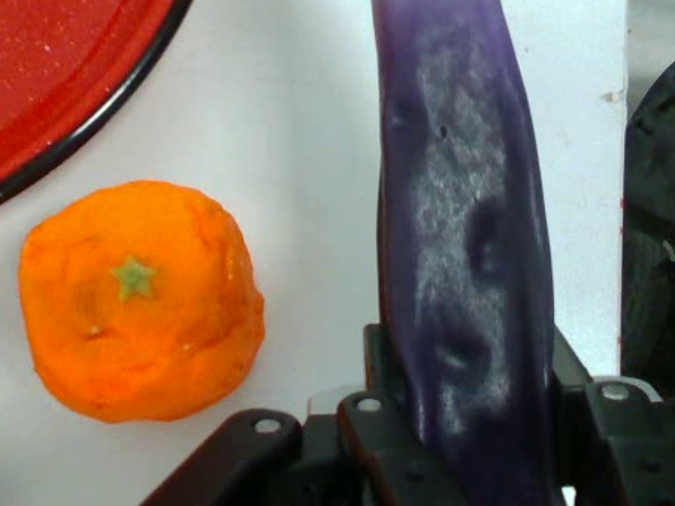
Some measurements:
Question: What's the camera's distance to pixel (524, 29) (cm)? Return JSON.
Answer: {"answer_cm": 27.5}

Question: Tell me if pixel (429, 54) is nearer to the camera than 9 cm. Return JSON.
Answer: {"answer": false}

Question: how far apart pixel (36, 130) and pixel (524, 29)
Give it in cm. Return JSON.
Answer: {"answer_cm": 14.4}

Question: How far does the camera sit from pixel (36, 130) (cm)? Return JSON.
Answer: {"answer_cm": 23.8}

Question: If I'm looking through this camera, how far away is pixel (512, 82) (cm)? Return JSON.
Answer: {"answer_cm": 18.1}

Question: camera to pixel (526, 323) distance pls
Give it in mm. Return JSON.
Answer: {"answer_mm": 169}

